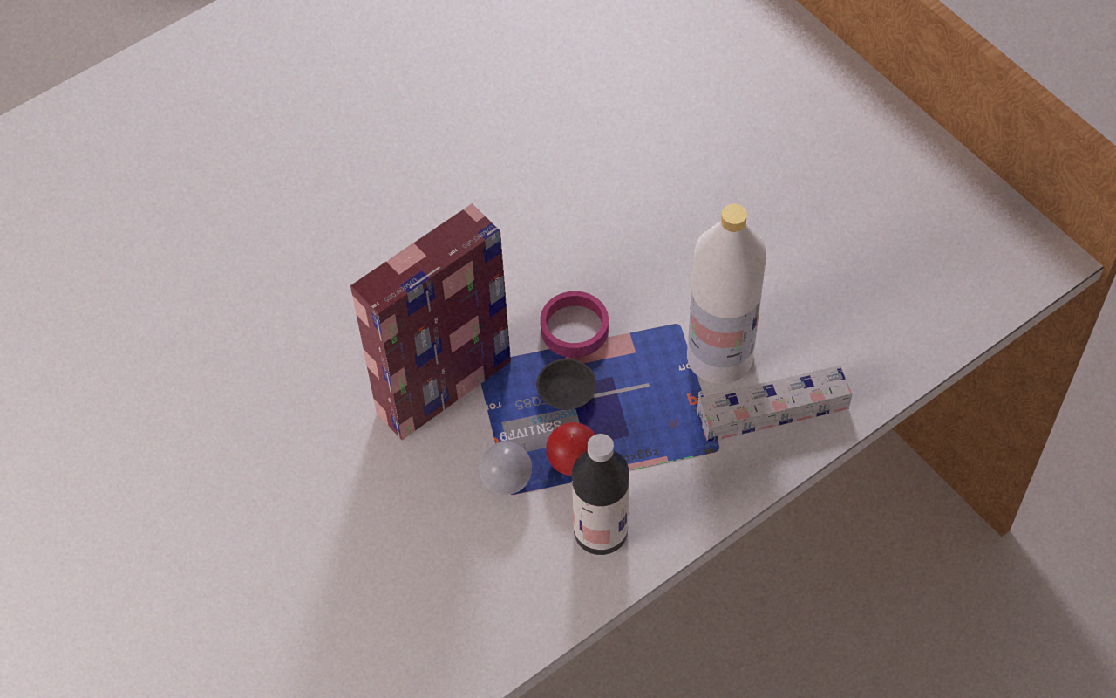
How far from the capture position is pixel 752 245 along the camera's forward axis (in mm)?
2165

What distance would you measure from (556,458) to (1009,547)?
117.2 centimetres

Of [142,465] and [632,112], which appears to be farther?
[632,112]

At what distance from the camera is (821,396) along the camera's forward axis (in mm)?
2311

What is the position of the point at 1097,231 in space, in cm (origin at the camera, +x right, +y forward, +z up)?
(72.8, 243.0, 15.8)

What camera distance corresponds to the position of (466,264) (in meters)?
2.149

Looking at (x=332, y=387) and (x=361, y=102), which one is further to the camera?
(x=361, y=102)

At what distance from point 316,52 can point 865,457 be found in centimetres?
122.3

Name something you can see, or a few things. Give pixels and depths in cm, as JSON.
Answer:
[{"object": "box", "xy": [434, 320], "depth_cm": 218.5}]

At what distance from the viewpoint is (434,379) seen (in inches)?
89.85

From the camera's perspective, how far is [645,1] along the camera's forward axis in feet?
9.010

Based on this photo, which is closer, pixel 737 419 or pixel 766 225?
pixel 737 419

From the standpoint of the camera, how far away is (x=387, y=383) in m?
2.228

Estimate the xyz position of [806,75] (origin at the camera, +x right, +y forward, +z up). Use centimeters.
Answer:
(36.6, 265.8, 40.4)

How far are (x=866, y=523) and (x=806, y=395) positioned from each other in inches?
35.06

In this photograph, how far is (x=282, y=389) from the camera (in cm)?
238.0

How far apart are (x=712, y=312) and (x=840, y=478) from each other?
1037 mm

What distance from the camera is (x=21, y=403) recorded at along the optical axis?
7.798 ft
